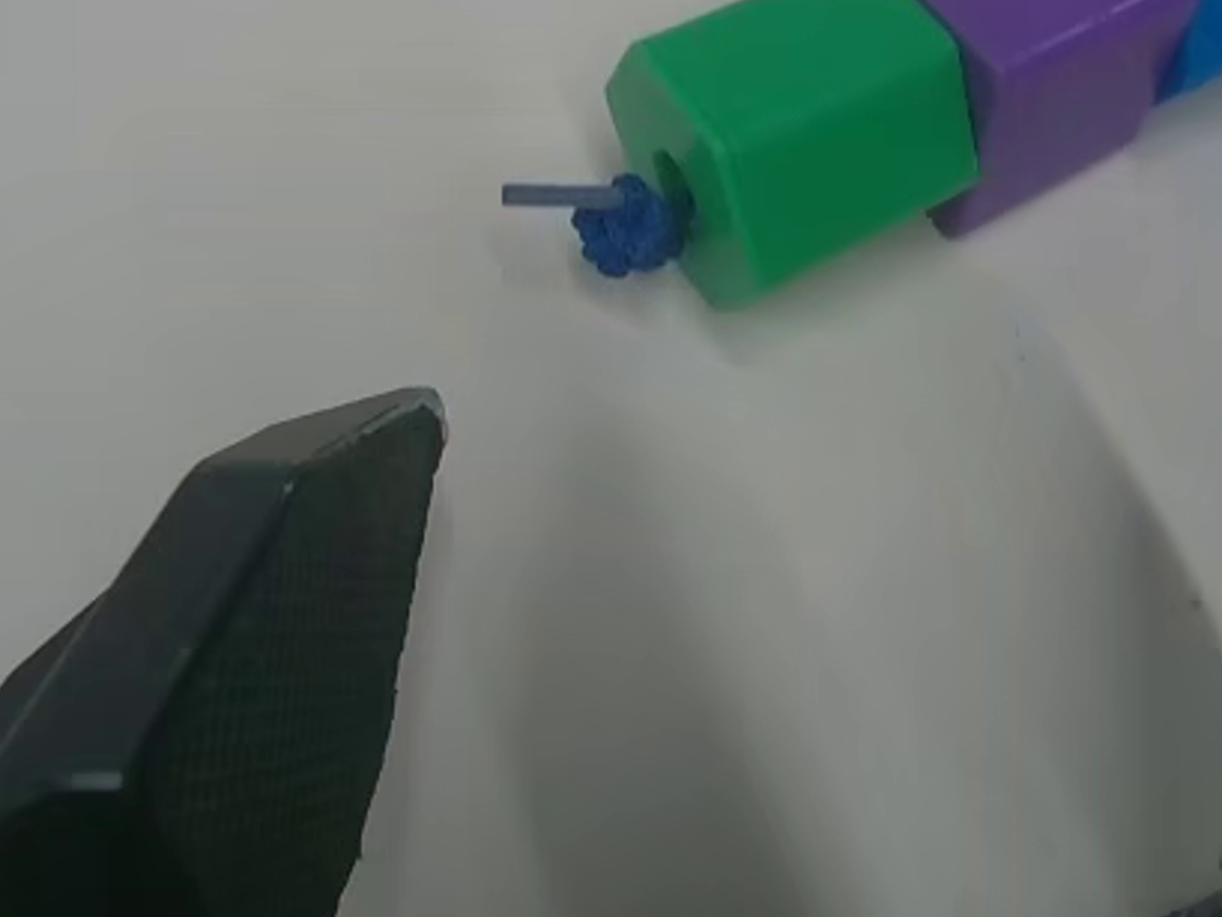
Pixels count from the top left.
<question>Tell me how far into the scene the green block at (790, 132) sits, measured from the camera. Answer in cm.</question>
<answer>Somewhere near 12.0 cm.</answer>
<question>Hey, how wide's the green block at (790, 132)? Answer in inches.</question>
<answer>I'd estimate 1.4 in.</answer>
